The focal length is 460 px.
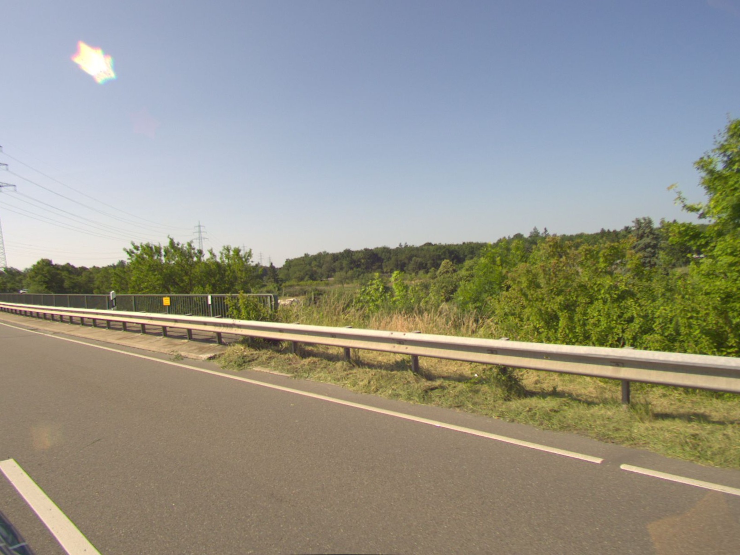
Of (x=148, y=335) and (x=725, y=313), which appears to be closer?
(x=725, y=313)

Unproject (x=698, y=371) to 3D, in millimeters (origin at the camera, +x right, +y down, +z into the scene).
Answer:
(2944, 818, 4312)

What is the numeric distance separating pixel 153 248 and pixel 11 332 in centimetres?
1623

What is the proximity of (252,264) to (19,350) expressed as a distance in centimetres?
2113

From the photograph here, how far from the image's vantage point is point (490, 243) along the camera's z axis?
1253 cm

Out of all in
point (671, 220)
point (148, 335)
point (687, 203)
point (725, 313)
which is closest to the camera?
point (725, 313)

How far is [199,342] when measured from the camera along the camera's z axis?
35.4 feet

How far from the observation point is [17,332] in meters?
16.2

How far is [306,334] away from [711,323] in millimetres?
5946

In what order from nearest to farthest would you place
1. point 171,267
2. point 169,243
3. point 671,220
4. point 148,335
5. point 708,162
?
point 708,162 < point 671,220 < point 148,335 < point 169,243 < point 171,267

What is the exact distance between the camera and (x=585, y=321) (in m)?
8.02

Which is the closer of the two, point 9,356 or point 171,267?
point 9,356

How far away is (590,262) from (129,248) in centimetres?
3149

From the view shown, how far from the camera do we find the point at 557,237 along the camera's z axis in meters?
8.48

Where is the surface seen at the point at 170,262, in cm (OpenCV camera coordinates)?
(-1311, -95, 2964)

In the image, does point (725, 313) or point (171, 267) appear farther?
point (171, 267)

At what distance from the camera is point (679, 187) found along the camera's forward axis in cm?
770

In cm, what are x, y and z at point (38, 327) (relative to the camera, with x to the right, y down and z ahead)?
(-1309, 193, 1752)

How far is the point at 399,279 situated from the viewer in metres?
14.7

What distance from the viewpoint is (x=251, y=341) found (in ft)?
30.4

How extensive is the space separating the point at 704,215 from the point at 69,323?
20.6 meters

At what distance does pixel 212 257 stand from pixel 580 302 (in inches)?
1181

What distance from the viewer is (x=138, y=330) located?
45.3ft
